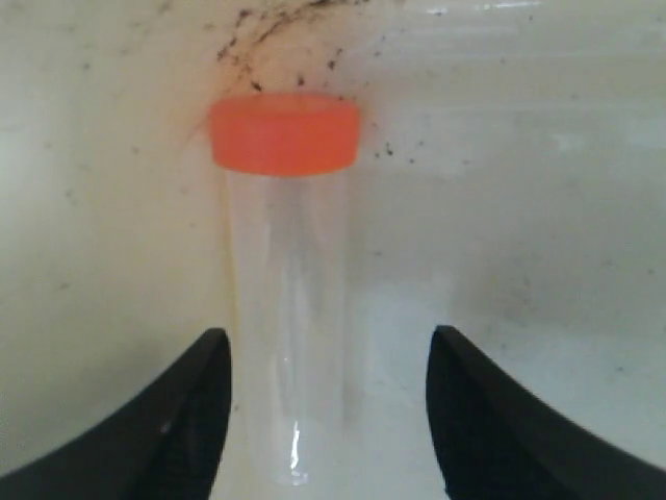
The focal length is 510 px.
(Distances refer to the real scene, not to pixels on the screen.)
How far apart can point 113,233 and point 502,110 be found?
0.270 ft

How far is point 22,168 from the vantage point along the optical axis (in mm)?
77

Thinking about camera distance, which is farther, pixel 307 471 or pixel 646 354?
pixel 307 471

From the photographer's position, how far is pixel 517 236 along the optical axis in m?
0.116

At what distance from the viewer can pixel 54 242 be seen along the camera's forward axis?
87 mm

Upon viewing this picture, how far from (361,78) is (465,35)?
24mm

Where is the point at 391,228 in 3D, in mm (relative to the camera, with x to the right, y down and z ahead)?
(15, 0, 126)

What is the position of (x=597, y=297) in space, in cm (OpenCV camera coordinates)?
(5.9, 1.5, 11.4)

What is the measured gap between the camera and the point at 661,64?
9.6cm

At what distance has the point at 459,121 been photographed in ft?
0.369

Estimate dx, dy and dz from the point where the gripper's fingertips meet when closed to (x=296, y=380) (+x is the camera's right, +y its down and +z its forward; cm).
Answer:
(-1.0, 1.2, 2.8)

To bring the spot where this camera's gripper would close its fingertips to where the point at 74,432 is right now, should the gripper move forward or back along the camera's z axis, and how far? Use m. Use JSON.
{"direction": "back", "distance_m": 0.022}

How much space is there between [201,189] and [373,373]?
68 mm

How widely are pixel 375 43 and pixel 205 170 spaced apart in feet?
0.158

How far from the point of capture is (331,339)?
0.142 m

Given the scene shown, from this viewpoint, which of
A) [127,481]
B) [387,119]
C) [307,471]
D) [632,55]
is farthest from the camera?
[307,471]

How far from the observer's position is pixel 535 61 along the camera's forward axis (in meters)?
0.104

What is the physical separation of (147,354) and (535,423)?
0.079 meters

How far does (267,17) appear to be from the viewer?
0.349 feet

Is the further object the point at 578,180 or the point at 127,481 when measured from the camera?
the point at 578,180

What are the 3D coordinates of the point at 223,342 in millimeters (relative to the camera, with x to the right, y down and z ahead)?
(-23, 24, 109)

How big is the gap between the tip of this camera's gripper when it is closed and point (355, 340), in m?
0.021

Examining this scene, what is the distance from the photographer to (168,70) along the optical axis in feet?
0.316

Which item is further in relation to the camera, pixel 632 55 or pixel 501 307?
pixel 501 307

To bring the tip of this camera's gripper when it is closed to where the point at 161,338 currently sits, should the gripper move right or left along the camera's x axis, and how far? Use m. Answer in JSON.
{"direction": "left", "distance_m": 0.038}

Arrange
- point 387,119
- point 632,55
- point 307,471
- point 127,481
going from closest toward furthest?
point 127,481 < point 632,55 < point 387,119 < point 307,471
